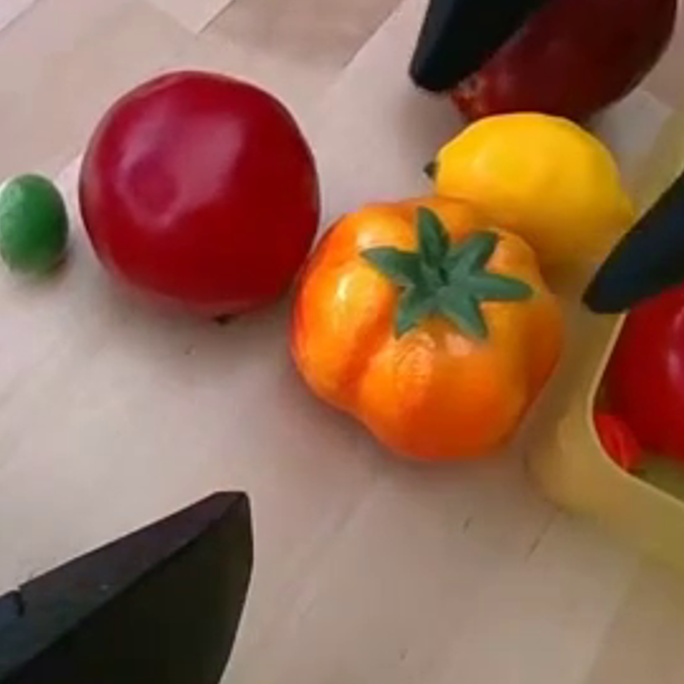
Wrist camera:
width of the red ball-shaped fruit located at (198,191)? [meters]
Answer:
0.066 m
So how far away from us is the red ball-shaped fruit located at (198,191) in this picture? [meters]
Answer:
0.222 m
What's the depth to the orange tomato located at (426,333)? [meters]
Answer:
0.223 m
